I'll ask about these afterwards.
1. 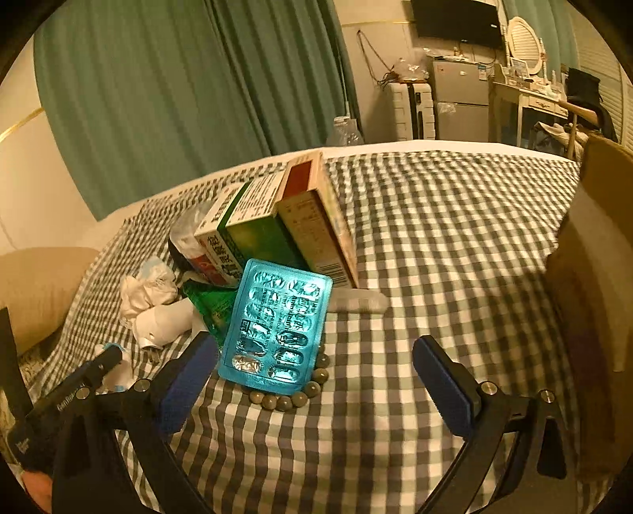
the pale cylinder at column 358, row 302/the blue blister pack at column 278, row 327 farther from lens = the pale cylinder
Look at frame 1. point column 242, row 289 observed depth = 17 cm
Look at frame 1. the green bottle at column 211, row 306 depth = 18 cm
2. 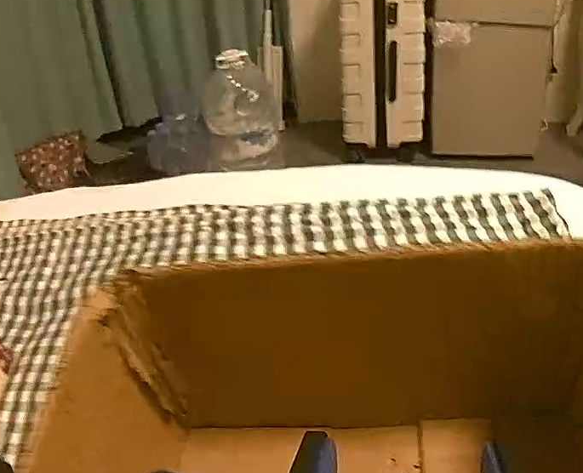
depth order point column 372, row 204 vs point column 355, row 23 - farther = point column 355, row 23
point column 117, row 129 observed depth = 232 cm
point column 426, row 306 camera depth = 26 cm
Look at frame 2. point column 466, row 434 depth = 31 cm
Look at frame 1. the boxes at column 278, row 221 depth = 16 cm
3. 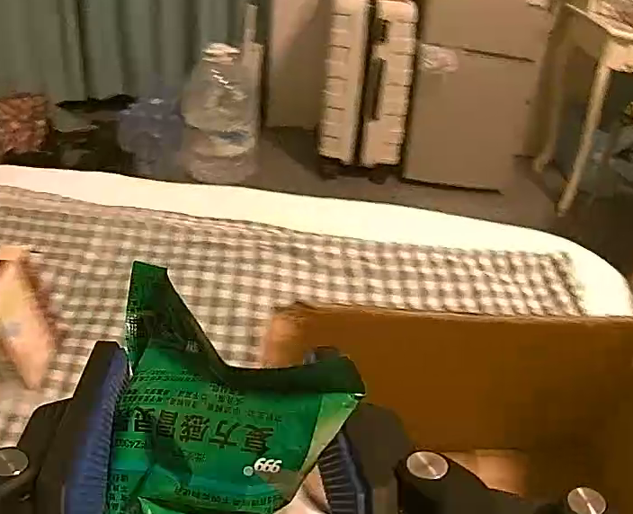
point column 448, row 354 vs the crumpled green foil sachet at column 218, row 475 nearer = the crumpled green foil sachet at column 218, row 475
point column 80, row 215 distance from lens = 59 cm
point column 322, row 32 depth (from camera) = 199 cm
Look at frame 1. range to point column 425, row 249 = 22 cm
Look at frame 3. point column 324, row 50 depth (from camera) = 202 cm
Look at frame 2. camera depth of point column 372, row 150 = 184 cm
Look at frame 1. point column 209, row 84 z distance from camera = 125 cm
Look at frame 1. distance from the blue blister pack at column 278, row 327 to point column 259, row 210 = 8 cm
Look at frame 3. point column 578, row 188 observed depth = 187 cm
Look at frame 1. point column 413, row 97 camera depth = 114 cm
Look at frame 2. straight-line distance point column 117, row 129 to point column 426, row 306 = 230 cm
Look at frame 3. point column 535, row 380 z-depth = 37 cm
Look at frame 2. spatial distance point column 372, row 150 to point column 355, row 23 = 48 cm
